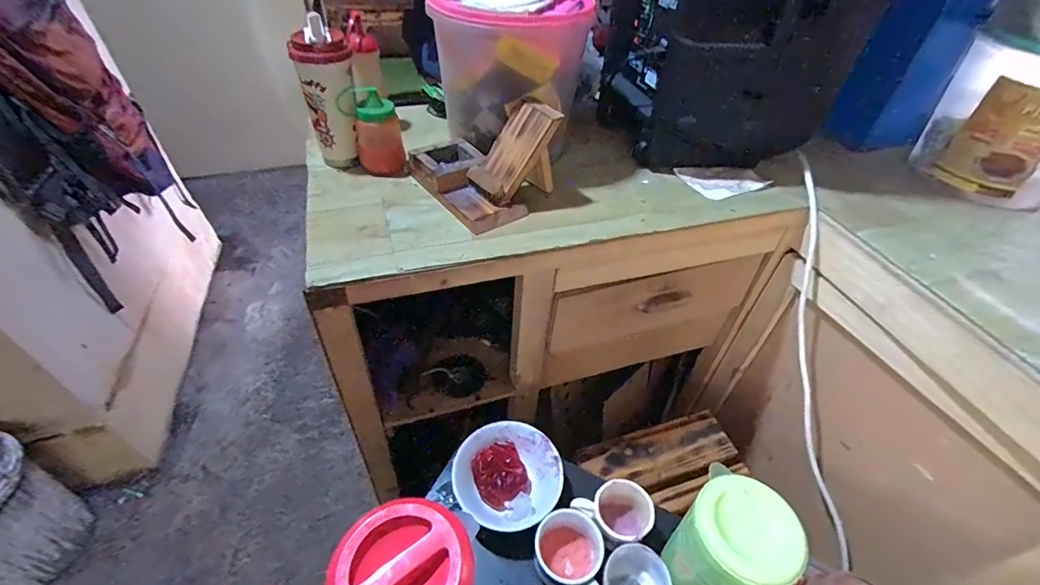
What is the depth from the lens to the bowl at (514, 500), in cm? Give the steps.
Edges: (451, 478), (564, 478)
Physical span across the line of sight ≈ 16.8 cm
Span in the image = 564 - 451 = 113 px
Focal length ≈ 460 px
Distance = focal length × physical span / span in the image = 460 × 16.8 / 113 = 68.4 cm
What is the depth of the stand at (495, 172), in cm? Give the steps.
Edges: (418, 183), (563, 116)
Physical span across the line of sight ≈ 24.4 cm
Span in the image = √((563 - 418)² + (183 - 116)²) = 160 px
Distance = focal length × physical span / span in the image = 460 × 24.4 / 160 = 70.2 cm
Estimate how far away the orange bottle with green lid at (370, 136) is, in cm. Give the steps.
Edges: (358, 87), (394, 176)
Physical span across the line of sight ≈ 15.8 cm
Span in the image = √((394 - 358)² + (176 - 87)²) = 96 px
Distance = focal length × physical span / span in the image = 460 × 15.8 / 96 = 75.7 cm
